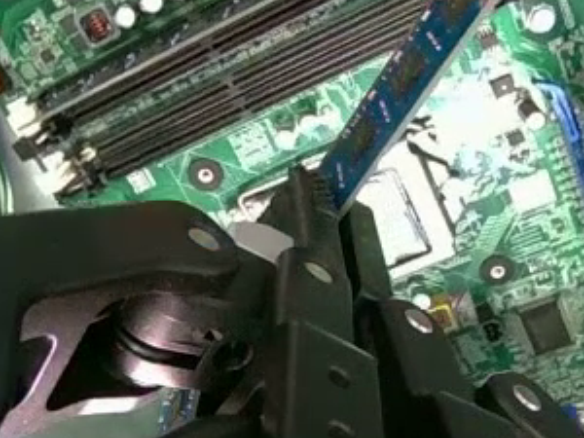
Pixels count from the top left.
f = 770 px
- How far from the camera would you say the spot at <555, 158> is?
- 25.2 cm
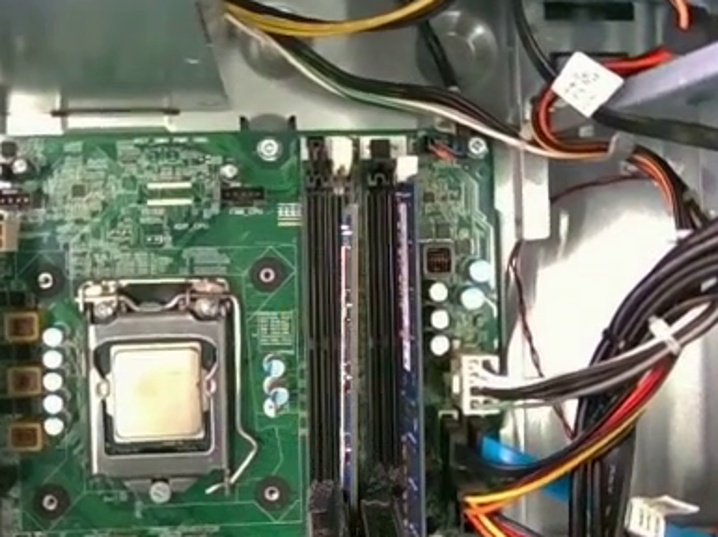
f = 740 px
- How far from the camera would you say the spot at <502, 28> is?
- 27.1 cm
